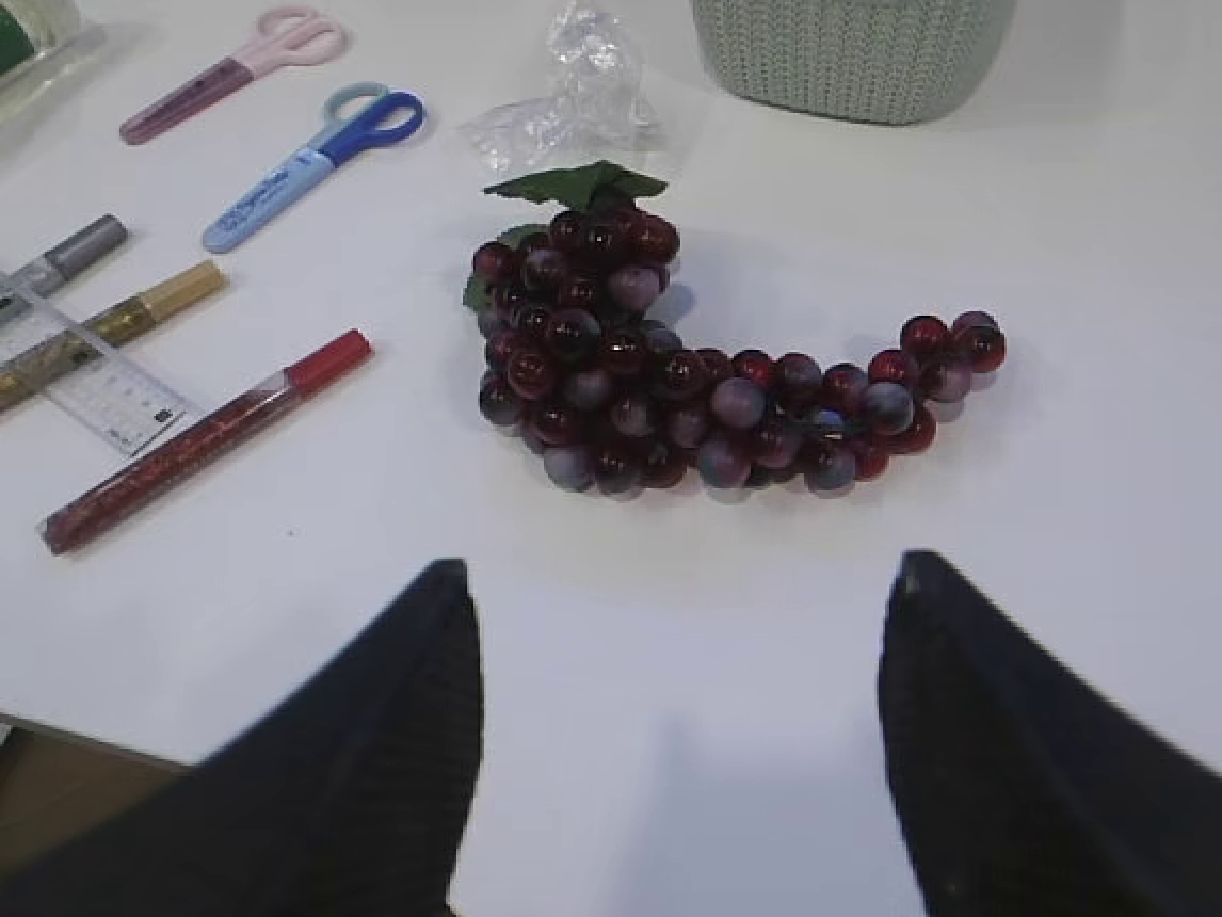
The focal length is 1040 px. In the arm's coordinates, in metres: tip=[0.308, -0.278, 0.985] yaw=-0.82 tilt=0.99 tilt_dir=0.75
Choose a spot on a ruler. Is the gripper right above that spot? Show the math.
Ruler: pixel (116, 399)
Spot straight below the gripper: (662, 856)
Error right in the picture ≈ -0.210 m
Error up in the picture ≈ 0.167 m
Picture right, in the arm's axes = (cos(yaw), sin(yaw)) = (cos(-0.82), sin(-0.82)) = (0.682, -0.731)
Picture up, in the arm's axes = (-sin(yaw), cos(yaw)) = (0.731, 0.682)
Move = error right × picture right + error up × picture up = -0.210 × (0.682, -0.731) + 0.167 × (0.731, 0.682) = (-0.021, 0.267) m
Goal = tip + move = (0.308, -0.278) + (-0.021, 0.267) = (0.287, -0.011) m
Distance to move = √((-0.021)² + 0.267²) = 0.268 m
Lined up (within 0.02 m)? 0.268 ≥ 0.02, so no
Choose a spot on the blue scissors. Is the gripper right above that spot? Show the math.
Blue scissors: pixel (348, 137)
Spot straight below the gripper: (662, 856)
Error right in the picture ≈ -0.146 m
Error up in the picture ≈ 0.315 m
Picture right, in the arm's axes = (cos(yaw), sin(yaw)) = (cos(-0.82), sin(-0.82)) = (0.682, -0.731)
Picture up, in the arm's axes = (-sin(yaw), cos(yaw)) = (0.731, 0.682)
Move = error right × picture right + error up × picture up = -0.146 × (0.682, -0.731) + 0.315 × (0.731, 0.682) = (0.131, 0.322) m
Goal = tip + move = (0.308, -0.278) + (0.131, 0.322) = (0.439, 0.044) m
Distance to move = √(0.131² + 0.322²) = 0.348 m
Lined up (within 0.02 m)? 0.348 ≥ 0.02, so no
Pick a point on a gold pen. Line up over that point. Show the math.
Gold pen: pixel (124, 320)
Spot straight below the gripper: (662, 856)
Error right in the picture ≈ -0.215 m
Error up in the picture ≈ 0.203 m
Picture right, in the arm's axes = (cos(yaw), sin(yaw)) = (cos(-0.82), sin(-0.82)) = (0.682, -0.731)
Picture up, in the arm's axes = (-sin(yaw), cos(yaw)) = (0.731, 0.682)
Move = error right × picture right + error up × picture up = -0.215 × (0.682, -0.731) + 0.203 × (0.731, 0.682) = (0.002, 0.296) m
Goal = tip + move = (0.308, -0.278) + (0.002, 0.296) = (0.310, 0.018) m
Distance to move = √(0.002² + 0.296²) = 0.296 m
Lined up already (within 0.02 m)? 0.296 ≥ 0.02, so no
